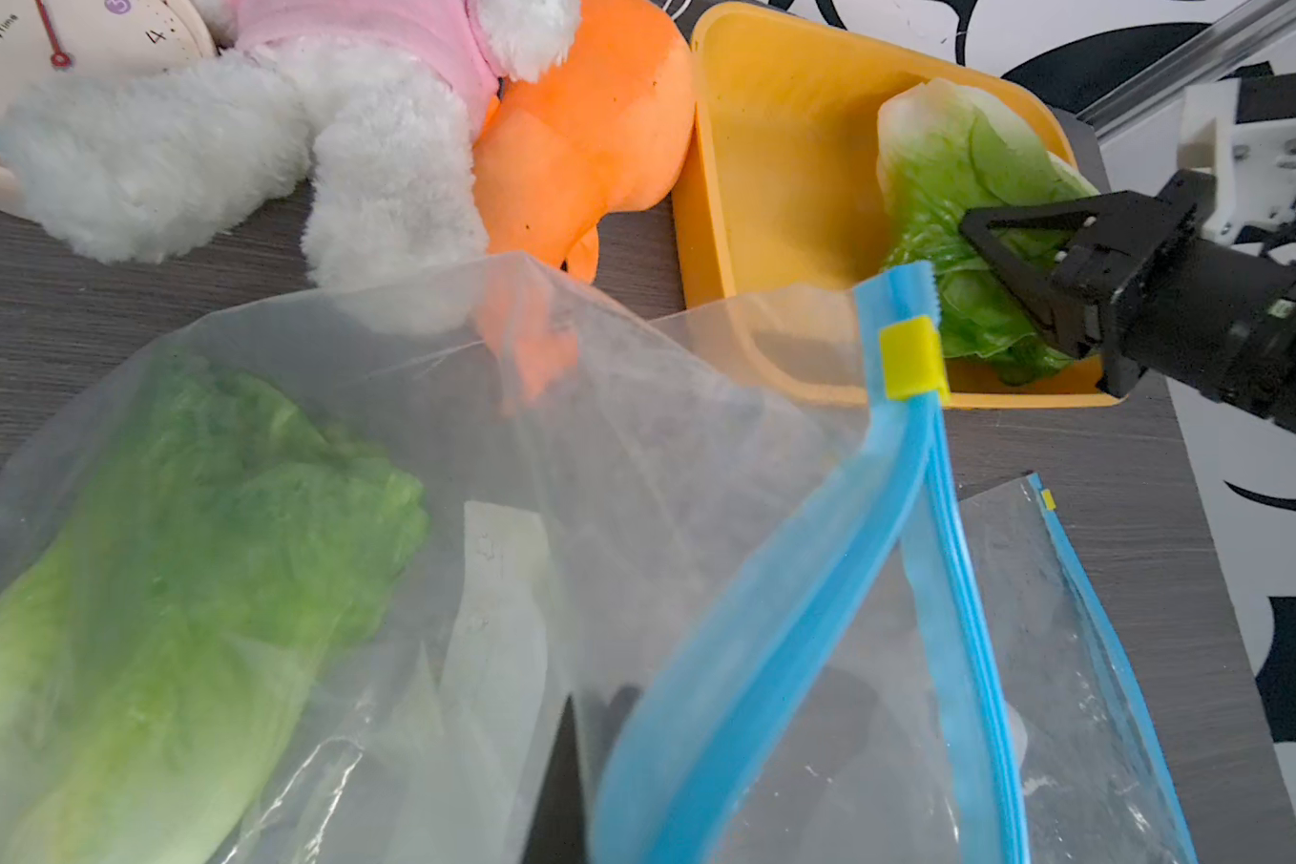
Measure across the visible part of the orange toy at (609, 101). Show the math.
Actual span: about 14.4 cm
Edge pixels: (526, 251), (660, 10)
Span in pixels = sqrt((660 - 526)^2 + (251 - 10)^2) = 276 px
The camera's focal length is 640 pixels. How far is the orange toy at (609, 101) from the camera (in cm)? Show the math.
Depth = focal length * actual span / span in pixels = 640 * 14.4 / 276 = 33.4 cm
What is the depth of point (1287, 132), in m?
0.274
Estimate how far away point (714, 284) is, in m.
0.352
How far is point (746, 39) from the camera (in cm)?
42.1
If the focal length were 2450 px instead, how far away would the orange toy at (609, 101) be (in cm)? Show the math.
Depth = focal length * actual span / span in pixels = 2450 * 14.4 / 276 = 127.8 cm
